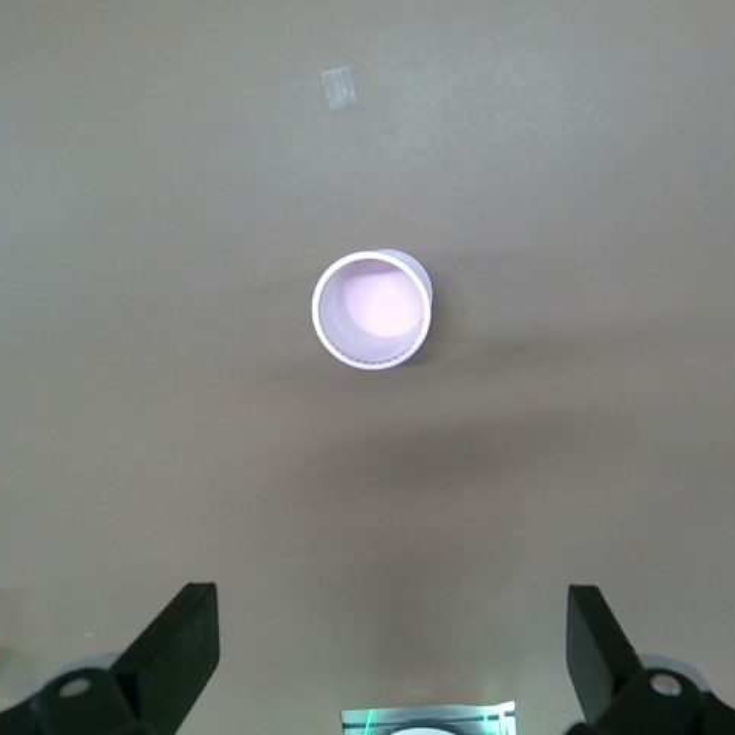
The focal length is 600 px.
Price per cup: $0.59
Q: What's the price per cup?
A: $0.59
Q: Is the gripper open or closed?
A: Open.
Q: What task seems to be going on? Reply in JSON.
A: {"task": "picking up a cup"}
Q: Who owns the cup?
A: Can't tell from the photo.
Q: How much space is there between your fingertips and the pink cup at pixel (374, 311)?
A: About 39.5 centimetres
